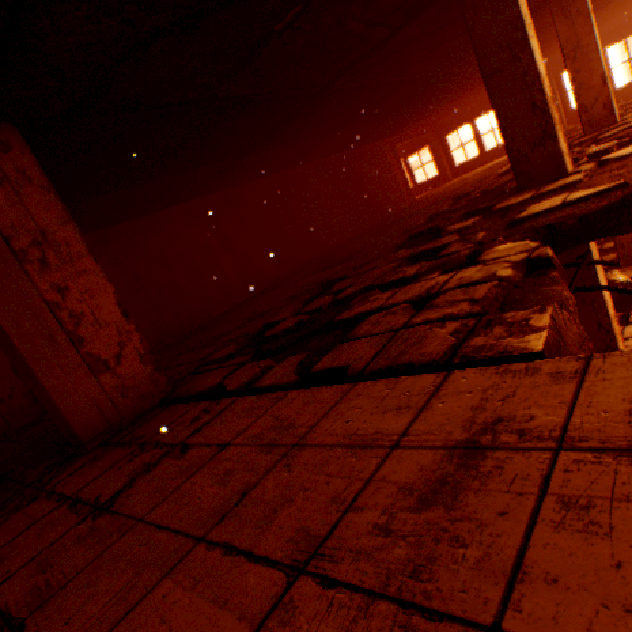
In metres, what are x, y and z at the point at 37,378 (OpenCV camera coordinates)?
(-2.27, 0.52, 3.57)

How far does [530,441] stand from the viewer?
1236 mm

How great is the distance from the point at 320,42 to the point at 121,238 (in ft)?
19.8

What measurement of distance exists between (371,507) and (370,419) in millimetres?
577

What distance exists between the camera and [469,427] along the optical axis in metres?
1.44

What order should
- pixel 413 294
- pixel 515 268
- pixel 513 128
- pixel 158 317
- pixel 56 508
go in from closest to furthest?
pixel 56 508 < pixel 515 268 < pixel 413 294 < pixel 513 128 < pixel 158 317

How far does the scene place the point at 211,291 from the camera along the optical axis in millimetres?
10717

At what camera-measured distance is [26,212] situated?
3776mm

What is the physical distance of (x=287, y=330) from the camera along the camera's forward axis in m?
4.52

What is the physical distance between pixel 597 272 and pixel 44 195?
6412 millimetres

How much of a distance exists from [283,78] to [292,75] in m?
0.15

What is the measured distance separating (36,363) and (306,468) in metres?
2.91

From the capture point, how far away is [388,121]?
13555mm

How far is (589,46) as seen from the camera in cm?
882

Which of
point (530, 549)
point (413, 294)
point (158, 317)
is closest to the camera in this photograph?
point (530, 549)

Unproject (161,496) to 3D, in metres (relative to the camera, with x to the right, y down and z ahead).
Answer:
(-0.76, 0.89, 2.07)

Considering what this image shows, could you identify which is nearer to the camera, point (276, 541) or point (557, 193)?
point (276, 541)

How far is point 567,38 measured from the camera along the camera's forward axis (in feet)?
29.4

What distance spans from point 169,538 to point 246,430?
31.5 inches

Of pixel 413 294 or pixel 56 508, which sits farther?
pixel 413 294

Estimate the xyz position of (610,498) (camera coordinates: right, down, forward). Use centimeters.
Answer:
(67, 41, 93)

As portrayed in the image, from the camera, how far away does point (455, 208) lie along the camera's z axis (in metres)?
7.99

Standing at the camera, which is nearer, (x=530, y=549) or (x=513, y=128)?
(x=530, y=549)
